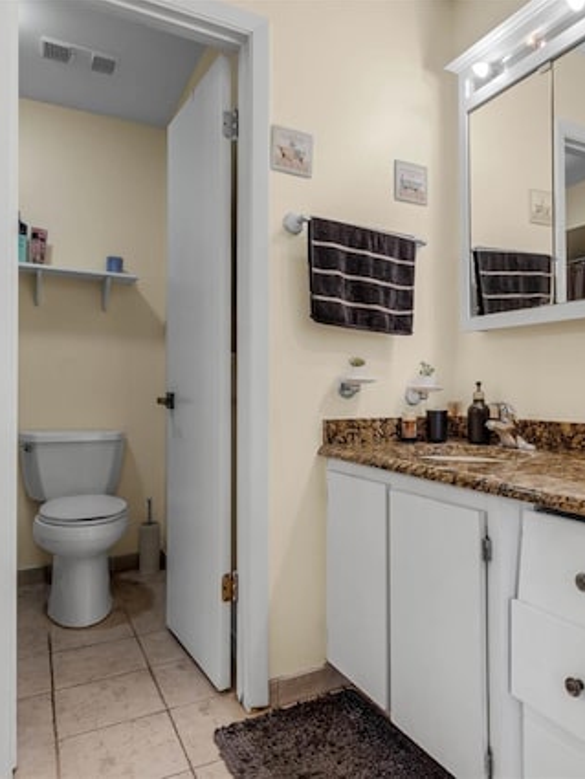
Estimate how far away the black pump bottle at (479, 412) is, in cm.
190.3
